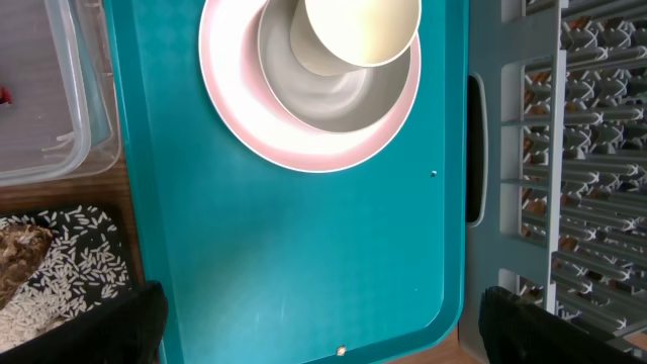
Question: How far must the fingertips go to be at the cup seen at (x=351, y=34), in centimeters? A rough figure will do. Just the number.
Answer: 16

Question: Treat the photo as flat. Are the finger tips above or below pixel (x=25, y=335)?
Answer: above

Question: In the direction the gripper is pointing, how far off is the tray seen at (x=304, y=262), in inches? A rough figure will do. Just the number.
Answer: 7

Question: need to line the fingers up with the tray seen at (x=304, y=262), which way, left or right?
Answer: left

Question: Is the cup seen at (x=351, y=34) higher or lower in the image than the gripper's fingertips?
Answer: higher

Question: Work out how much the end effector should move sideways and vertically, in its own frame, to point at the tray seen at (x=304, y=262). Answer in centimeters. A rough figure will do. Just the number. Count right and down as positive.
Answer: -2, 13

